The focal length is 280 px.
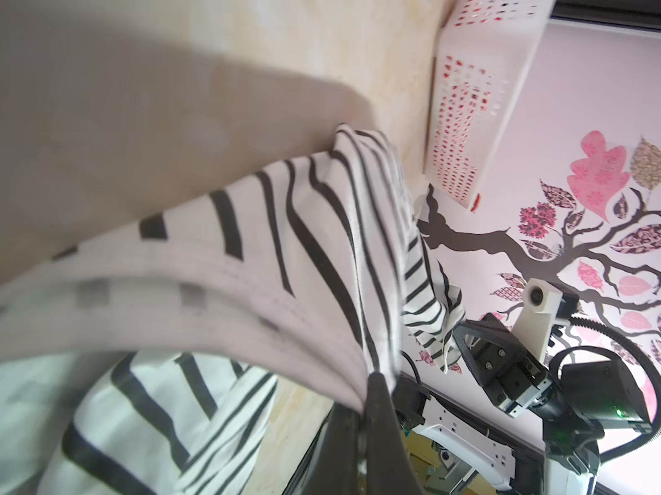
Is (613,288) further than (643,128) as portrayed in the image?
Yes

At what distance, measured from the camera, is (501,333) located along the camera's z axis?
32.2cm

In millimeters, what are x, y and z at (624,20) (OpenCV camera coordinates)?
(554, -400, 455)

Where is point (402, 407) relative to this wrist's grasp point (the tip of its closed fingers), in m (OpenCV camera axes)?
(0.138, 0.252, 0.457)

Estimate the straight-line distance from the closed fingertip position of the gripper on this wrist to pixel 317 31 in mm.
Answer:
150

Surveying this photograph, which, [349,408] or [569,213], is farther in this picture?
[569,213]

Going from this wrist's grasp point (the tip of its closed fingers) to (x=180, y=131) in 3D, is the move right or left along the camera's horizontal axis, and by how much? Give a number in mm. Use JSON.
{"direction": "left", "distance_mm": 56}

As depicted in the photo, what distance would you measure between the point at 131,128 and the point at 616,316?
916 mm

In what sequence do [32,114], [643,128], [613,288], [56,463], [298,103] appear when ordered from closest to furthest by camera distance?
[32,114] → [56,463] → [298,103] → [643,128] → [613,288]

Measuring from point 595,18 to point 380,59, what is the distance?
24.37 inches

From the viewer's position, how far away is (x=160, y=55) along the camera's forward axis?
0.265ft

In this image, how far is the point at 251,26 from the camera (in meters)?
0.101

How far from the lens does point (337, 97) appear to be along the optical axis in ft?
0.551

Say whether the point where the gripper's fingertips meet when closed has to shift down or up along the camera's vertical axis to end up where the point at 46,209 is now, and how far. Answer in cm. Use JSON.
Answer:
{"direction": "up", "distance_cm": 5.7}

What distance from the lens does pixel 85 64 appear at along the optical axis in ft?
0.226

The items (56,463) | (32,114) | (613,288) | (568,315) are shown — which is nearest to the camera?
(32,114)

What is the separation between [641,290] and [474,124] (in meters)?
0.604

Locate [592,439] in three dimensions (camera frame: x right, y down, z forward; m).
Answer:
(0.336, 0.230, 0.328)

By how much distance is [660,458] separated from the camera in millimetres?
633

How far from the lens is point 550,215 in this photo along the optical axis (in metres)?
0.608

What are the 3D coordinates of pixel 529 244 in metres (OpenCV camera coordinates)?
(0.501, -0.006, 0.647)

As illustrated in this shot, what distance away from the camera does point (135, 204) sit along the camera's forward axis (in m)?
0.090

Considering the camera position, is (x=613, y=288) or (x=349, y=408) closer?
(x=349, y=408)

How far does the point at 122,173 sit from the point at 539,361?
0.412 metres

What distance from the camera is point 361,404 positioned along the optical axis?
0.078 meters

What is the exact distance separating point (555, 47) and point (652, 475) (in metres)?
1.025

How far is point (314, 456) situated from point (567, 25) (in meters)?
0.899
